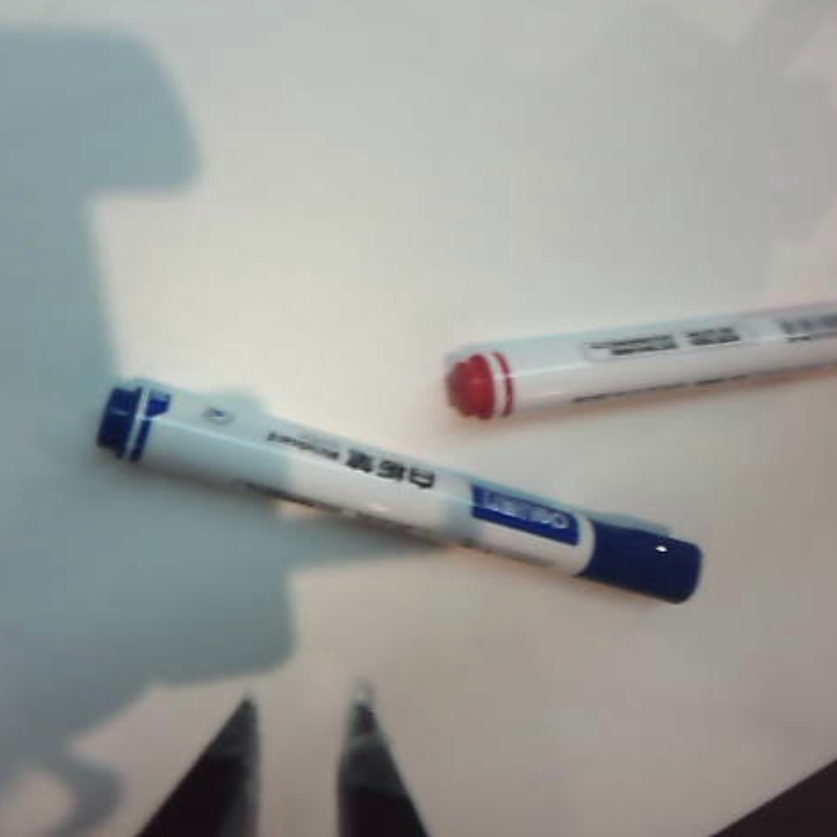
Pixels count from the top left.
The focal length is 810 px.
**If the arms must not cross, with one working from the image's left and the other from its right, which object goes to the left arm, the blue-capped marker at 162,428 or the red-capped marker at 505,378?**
the blue-capped marker

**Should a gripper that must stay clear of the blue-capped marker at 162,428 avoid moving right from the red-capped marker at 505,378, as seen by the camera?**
no

